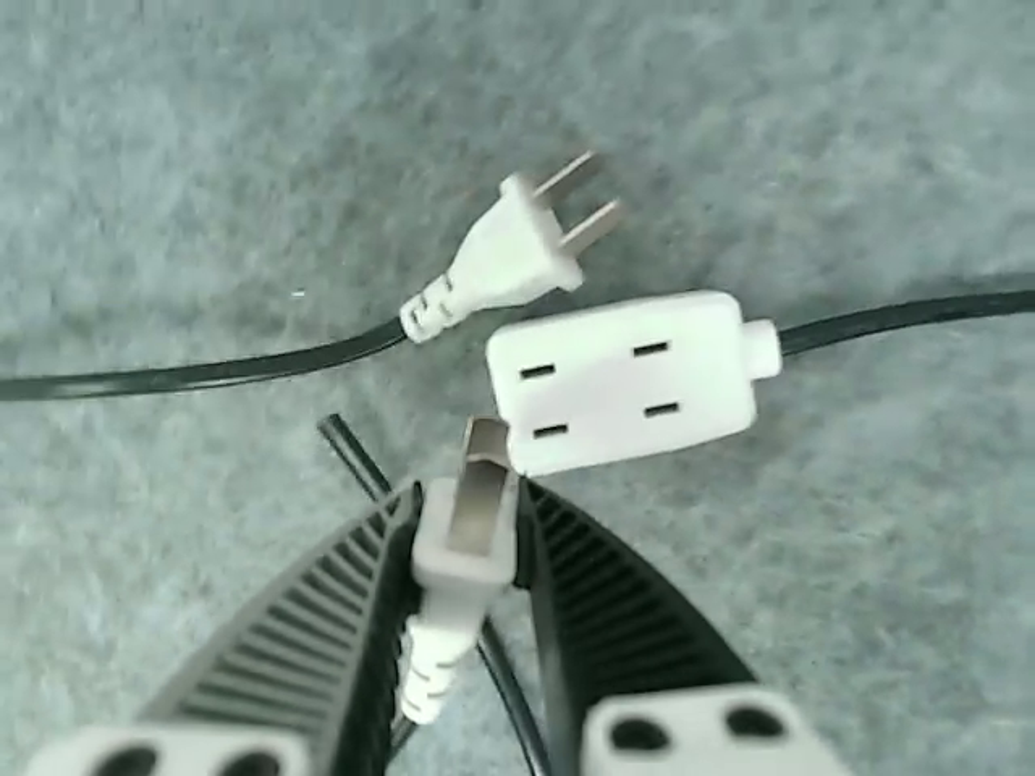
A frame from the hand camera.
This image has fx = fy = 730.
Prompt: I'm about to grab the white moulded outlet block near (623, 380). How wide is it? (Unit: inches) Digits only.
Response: 1.2

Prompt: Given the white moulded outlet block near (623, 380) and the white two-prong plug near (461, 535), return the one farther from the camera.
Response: white moulded outlet block

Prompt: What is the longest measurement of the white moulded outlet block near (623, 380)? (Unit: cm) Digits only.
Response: 5.8

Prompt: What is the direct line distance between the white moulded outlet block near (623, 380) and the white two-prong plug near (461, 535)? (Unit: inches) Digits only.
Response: 2.1

